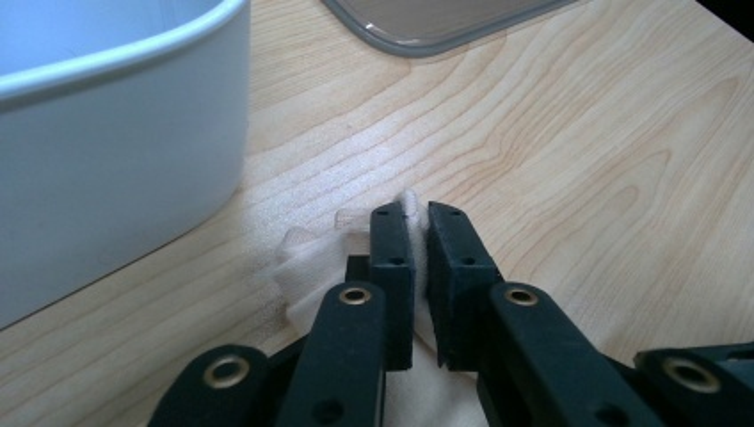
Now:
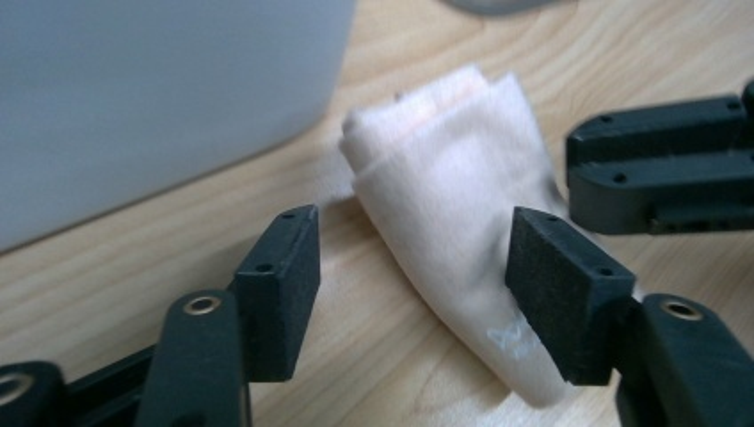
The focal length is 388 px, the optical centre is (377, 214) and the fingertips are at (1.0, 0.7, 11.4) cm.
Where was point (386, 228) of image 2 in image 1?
[299, 326]
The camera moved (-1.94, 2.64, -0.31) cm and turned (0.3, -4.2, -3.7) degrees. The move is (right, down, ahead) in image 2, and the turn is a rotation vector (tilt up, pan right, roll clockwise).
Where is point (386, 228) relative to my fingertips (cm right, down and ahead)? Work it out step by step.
Match in image 1: (299, 326)
Lens distortion: small
Corrected for the turn = (299, 326) rotated by (-0.3, 4.2, 3.7) degrees = (321, 322)
Parallax in y = 322 - 228 = 94 px
Pixels from centre = 322 - 214 = 108 px
Depth = (focal length * move down - pixels from centre * move ahead) / parallax = (388 * 2.64 - 108 * (-0.31)) / 94 = (1024.32 - (-33.48)) / 94 = 1057.8 / 94 = 11.3 cm
Right of the camera = (x - centre x) * depth / focal length = (386 - 377) * 11.3 / 388 = 0.3 cm
Down from the camera = (y - centre y) * depth / focal length = (228 - 214) * 11.3 / 388 = 0.4 cm
Offset = (right, down, depth) - fingertips = (0.3, 0.4, 11.3) - (1.0, 0.7, 11.4) = (-0.7, -0.3, -0.1) cm
Is that point where the fingertips would close? yes
